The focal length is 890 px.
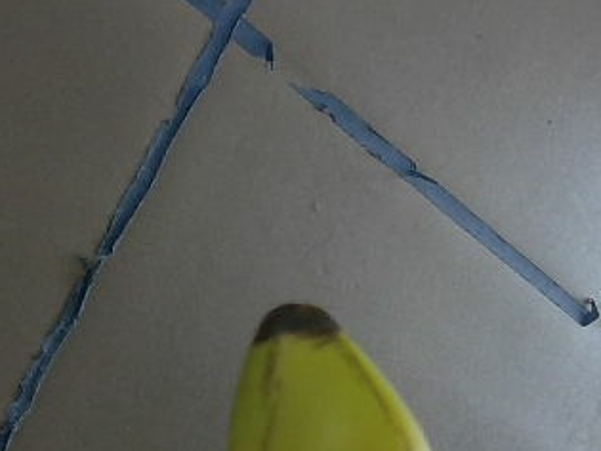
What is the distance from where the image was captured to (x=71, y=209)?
31.6 cm

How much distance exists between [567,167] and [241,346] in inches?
9.12

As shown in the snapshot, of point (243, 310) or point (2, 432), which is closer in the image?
point (2, 432)

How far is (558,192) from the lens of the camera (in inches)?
19.52

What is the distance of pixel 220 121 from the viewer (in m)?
0.35

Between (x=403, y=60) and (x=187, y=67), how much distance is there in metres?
0.12

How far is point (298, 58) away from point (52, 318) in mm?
146

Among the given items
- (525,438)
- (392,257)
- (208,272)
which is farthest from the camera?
(525,438)

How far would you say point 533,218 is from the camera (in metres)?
0.48

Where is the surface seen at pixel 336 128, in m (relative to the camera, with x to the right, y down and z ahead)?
(0.016, -0.042, 0.389)

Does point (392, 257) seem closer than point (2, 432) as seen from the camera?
No

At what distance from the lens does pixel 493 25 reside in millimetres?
444

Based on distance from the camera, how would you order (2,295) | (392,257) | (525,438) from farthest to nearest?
(525,438)
(392,257)
(2,295)

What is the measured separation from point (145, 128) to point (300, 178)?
7.8 cm

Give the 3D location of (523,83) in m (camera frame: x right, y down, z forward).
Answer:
(0.117, -0.075, 0.465)

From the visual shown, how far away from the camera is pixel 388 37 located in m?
0.40

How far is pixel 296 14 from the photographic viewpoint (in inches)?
14.47

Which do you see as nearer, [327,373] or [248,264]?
[327,373]

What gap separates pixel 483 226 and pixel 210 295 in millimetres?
167

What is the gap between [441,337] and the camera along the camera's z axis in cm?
45.0

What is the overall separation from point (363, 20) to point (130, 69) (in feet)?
0.38

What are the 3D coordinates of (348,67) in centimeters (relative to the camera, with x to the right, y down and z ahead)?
(2.1, -6.9, 38.8)

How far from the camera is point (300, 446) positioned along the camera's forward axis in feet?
0.46
